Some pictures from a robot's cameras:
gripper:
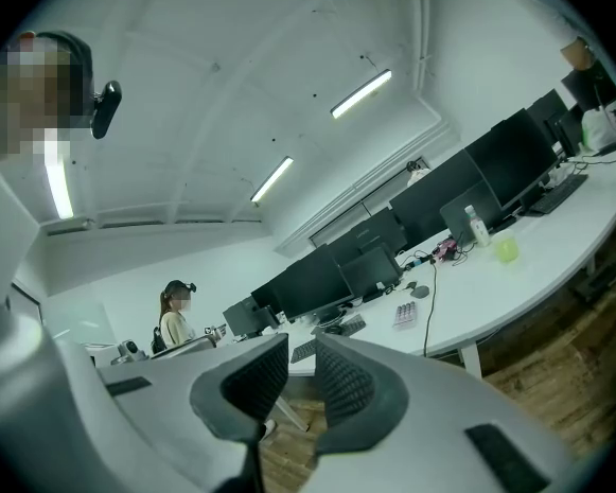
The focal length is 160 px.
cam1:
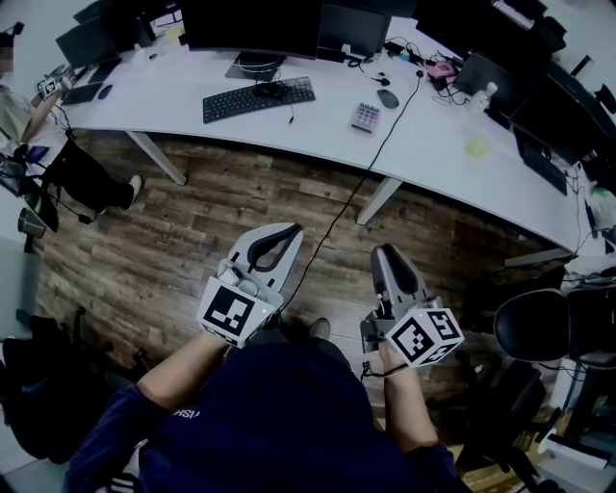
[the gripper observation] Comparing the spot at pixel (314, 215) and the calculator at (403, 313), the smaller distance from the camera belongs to the calculator at (403, 313).
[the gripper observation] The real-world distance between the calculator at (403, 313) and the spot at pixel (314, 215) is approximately 3.34 m.
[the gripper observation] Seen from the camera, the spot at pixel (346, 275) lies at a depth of 1.03 m.
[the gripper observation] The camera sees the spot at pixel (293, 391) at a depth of 1.41 m.
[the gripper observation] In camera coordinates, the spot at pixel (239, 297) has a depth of 2.84 m.
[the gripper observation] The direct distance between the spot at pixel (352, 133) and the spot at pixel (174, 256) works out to 4.30 m.
